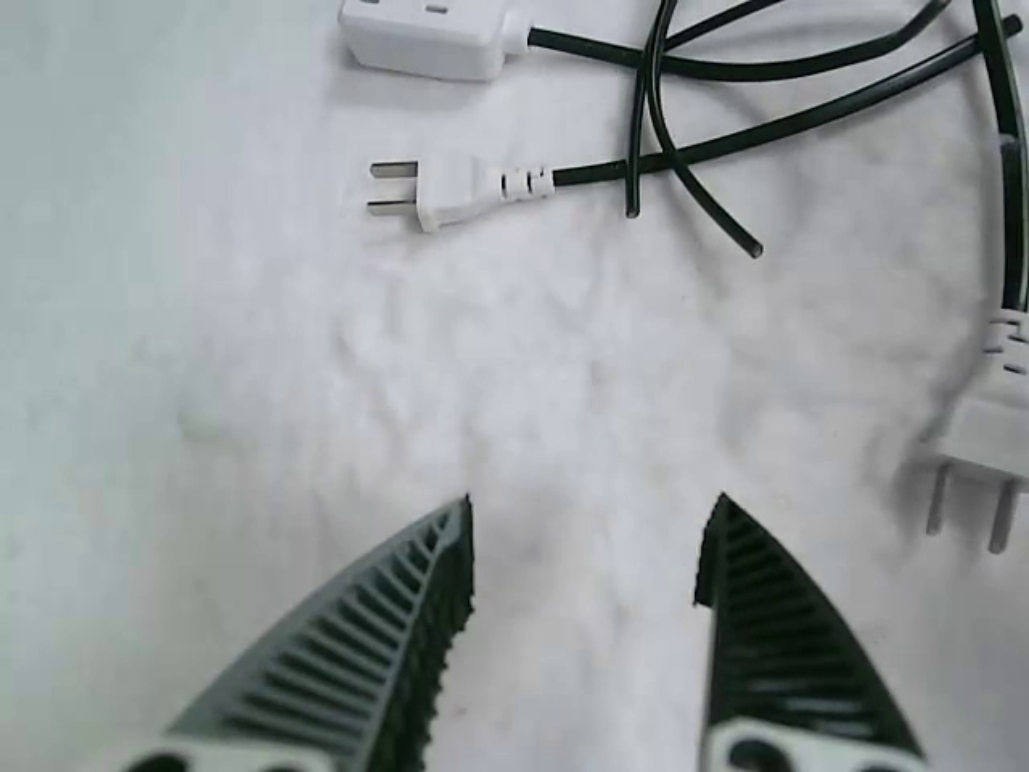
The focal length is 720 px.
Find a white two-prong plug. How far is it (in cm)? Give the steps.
Position in the image: (459, 188)
Edges: (369, 202), (552, 176)
Apparent span = sqrt((552 - 369)**2 + (202 - 176)**2) = 185 px
Real span ~ 5.6 cm
Depth = focal length * real span / apparent span = 720 * 5.6 / 185 = 21.8 cm
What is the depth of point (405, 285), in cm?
20.7
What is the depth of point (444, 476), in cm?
18.7
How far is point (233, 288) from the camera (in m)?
0.220
